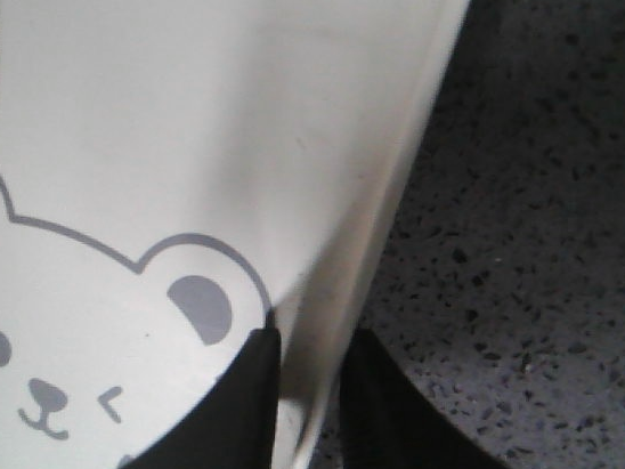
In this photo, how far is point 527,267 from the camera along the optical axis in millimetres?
123

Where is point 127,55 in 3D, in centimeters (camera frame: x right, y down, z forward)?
(-4.1, -3.9, 12.3)

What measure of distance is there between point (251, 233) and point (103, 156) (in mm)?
40

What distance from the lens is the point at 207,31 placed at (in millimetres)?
118

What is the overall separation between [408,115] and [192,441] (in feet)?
0.25

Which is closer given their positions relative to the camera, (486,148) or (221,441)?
(221,441)

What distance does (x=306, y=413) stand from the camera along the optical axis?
14.3 centimetres

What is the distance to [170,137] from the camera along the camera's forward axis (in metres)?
0.13

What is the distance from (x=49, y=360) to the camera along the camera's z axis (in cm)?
15.6

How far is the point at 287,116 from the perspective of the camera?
124 millimetres

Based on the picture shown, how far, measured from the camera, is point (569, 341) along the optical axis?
0.13 m

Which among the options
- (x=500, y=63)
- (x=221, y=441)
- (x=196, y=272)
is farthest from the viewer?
(x=196, y=272)

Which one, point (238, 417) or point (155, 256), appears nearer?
point (238, 417)

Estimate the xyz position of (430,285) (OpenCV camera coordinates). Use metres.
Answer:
(0.027, 0.012, 0.129)

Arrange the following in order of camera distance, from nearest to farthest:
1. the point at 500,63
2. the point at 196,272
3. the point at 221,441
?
the point at 221,441, the point at 500,63, the point at 196,272

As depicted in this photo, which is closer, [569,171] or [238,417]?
[238,417]

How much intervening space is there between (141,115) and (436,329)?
84 mm

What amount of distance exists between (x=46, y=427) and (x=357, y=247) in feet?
0.35

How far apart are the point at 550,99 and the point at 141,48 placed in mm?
86

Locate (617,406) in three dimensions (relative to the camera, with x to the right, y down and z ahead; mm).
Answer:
(68, 38, 127)

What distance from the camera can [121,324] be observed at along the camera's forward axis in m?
0.15

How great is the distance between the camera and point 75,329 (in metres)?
0.15

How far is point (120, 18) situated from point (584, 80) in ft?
0.31
